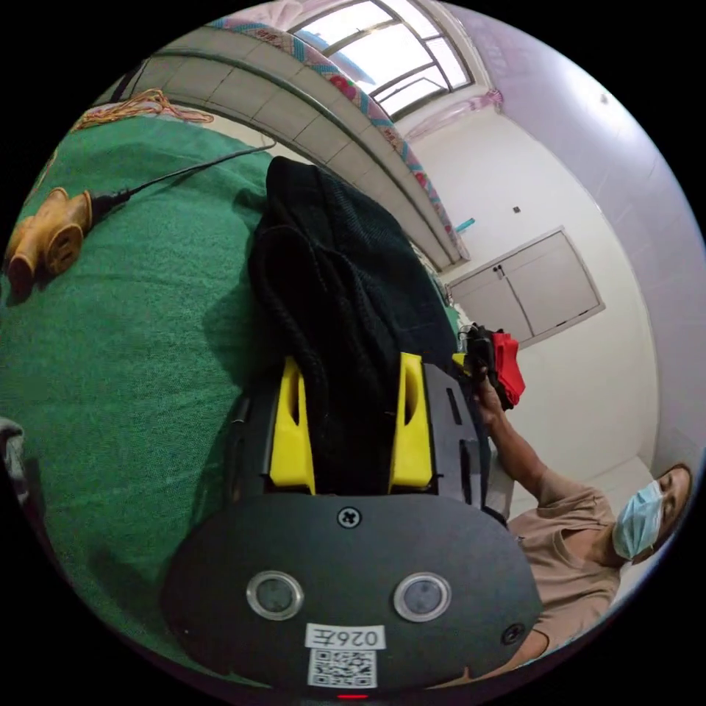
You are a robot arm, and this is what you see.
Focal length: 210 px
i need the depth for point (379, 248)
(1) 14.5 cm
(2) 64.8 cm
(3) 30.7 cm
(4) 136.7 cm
3
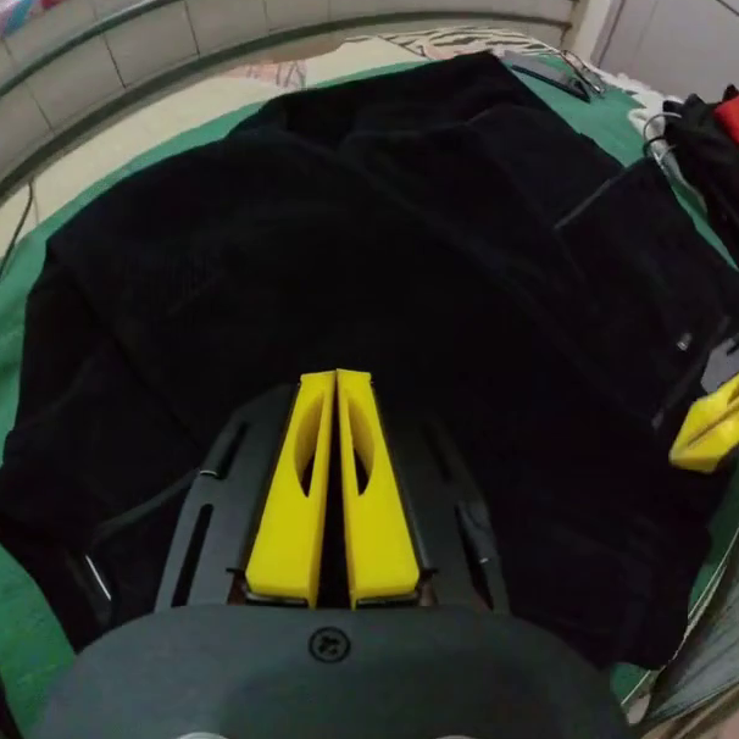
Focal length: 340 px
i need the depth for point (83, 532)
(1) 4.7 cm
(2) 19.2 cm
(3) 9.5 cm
2
